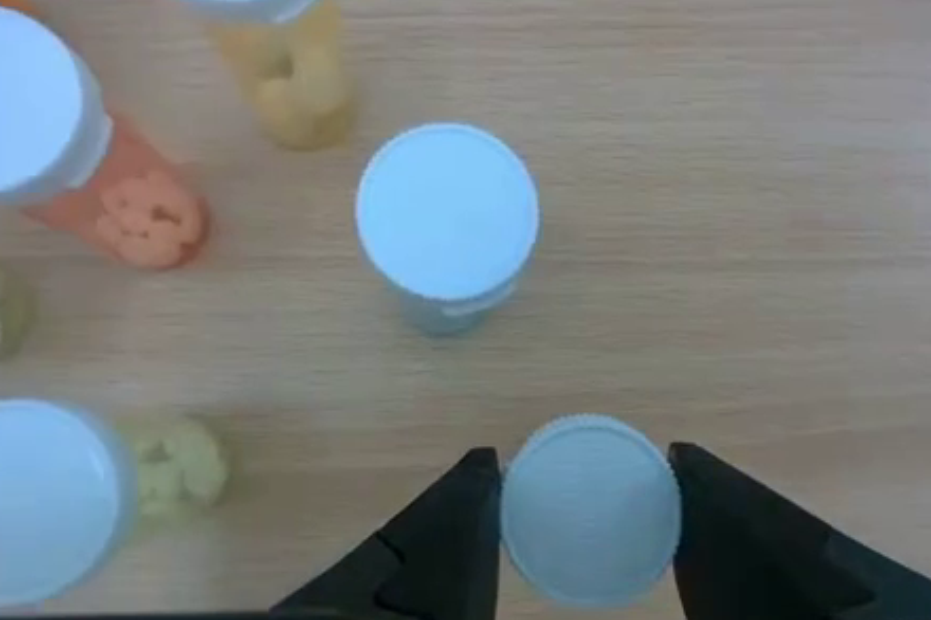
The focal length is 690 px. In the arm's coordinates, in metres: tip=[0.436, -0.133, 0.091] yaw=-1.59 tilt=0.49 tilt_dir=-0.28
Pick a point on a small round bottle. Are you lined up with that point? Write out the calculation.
Small round bottle: at (589, 508)
Where the gripper would land: (579, 479)
Error right in the image ≈ -0.003 m
Error up in the image ≈ -0.003 m
Image right, in the arm's axes = (cos(yaw), sin(yaw)) = (cos(-1.59), sin(-1.59)) = (-0.019, -1.000)
Image up, in the arm's axes = (-sin(yaw), cos(yaw)) = (1.000, -0.019)
Move = error right × image right + error up × image up = -0.003 × (-0.019, -1.000) + (-0.003) × (1.000, -0.019) = (-0.003, 0.003) m
Target = tip + move = (0.436, -0.133) + (-0.003, 0.003) = (0.433, -0.130) m
Length of the move = √((-0.003)² + 0.003²) = 0.004 m
Lined up (within 0.02 m)? 0.004 < 0.02, so yes
